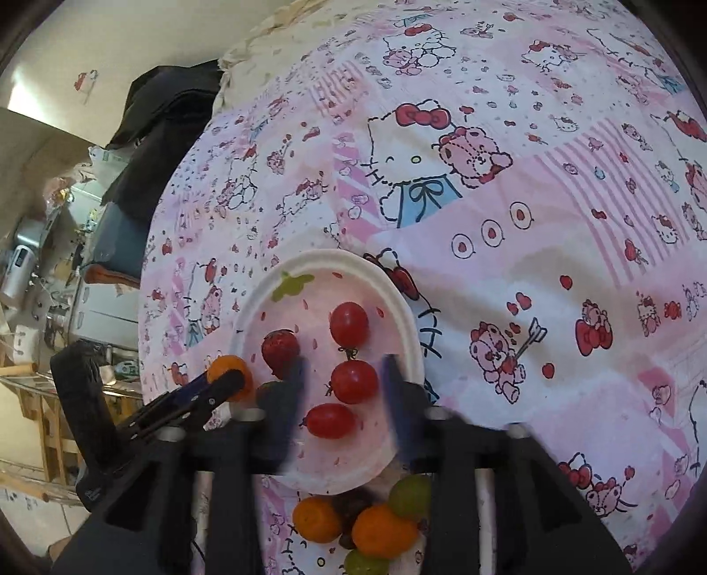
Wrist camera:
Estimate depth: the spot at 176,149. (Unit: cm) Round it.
Around 69 cm.
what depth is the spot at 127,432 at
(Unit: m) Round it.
Around 0.14 m.
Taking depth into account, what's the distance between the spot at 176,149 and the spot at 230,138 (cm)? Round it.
Roughly 38 cm.
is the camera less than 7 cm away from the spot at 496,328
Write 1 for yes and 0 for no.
0
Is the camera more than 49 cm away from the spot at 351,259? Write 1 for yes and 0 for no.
0
